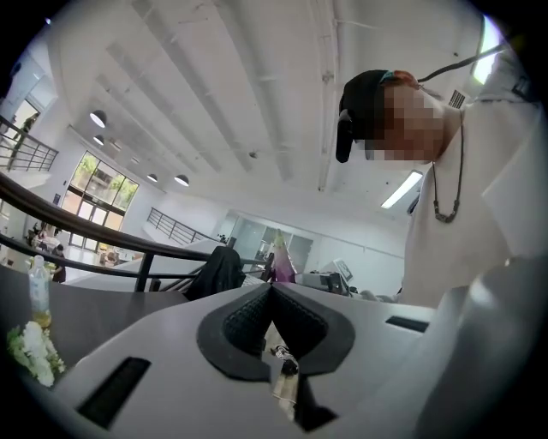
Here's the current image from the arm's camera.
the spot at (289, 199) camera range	13 ft
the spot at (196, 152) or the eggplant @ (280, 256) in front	the eggplant @ (280, 256)
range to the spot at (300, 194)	12 ft
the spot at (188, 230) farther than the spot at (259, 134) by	6 ft
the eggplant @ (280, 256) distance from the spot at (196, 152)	16 ft
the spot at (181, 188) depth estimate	18 ft
